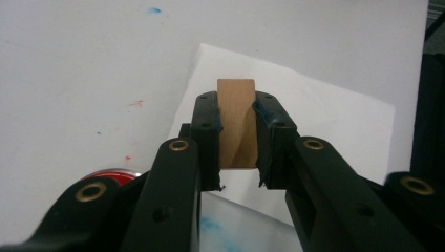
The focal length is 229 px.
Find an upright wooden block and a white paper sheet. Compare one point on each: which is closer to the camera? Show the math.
Upright wooden block: pixel (237, 121), depth ≈ 10.1 cm
White paper sheet: pixel (324, 121), depth ≈ 16.3 cm
Comparison: 10.1 < 16.3
Closer to the camera: upright wooden block
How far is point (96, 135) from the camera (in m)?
0.172
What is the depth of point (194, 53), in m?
0.192
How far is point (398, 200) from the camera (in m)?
0.060
